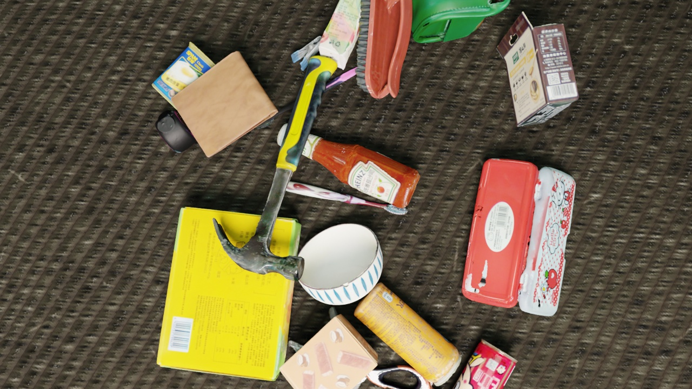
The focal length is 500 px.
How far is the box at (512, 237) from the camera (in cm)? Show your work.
Endpoints: (531, 163), (507, 308)
True size ≈ 20.2 cm
Size in pixels = √((531 − 507)² + (308 − 163)²) = 147 px
Distance from the camera = focal length × true size ÷ size in pixels = 500 × 20.2 ÷ 147 = 68.7 cm
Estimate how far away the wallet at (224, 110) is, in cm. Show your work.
Endpoints: (187, 127), (257, 80)
True size ≈ 11.3 cm
Size in pixels = √((257 − 187)² + (127 − 80)²) = 84 px
Distance from the camera = focal length × true size ÷ size in pixels = 500 × 11.3 ÷ 84 = 67.3 cm
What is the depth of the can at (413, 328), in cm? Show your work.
Endpoints: (365, 296), (454, 373)
True size ≈ 15.7 cm
Size in pixels = √((454 − 365)² + (373 − 296)²) = 118 px
Distance from the camera = focal length × true size ÷ size in pixels = 500 × 15.7 ÷ 118 = 66.5 cm
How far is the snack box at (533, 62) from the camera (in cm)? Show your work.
Endpoints: (522, 12), (549, 119)
True size ≈ 15.1 cm
Size in pixels = √((549 − 522)² + (119 − 12)²) = 110 px
Distance from the camera = focal length × true size ÷ size in pixels = 500 × 15.1 ÷ 110 = 68.6 cm
